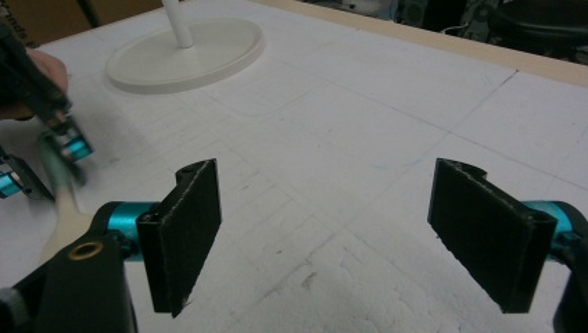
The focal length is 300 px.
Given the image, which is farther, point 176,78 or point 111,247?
point 176,78

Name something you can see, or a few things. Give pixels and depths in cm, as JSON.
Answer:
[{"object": "spatula", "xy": [58, 208], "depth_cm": 21.9}]

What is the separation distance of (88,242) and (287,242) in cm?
12.3

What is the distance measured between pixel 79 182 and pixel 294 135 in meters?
0.176

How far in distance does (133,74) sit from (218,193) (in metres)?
0.317

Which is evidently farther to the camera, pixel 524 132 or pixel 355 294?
pixel 524 132

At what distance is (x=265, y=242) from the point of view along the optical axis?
18.0 cm

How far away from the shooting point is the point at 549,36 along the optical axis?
2.594 ft

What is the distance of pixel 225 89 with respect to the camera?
12.82 inches

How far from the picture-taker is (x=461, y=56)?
1.060 feet

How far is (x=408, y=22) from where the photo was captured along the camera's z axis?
5.023 feet

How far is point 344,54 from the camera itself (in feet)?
1.169

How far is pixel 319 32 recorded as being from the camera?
1.366ft

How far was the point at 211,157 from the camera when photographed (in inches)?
9.60

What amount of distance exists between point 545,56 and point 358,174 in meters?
0.961

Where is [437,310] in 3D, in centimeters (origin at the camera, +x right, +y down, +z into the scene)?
(6.8, 6.8, 14.2)

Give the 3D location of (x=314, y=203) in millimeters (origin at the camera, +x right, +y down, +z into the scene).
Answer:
(13, 24, 197)

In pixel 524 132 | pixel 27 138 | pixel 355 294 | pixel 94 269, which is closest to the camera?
pixel 94 269
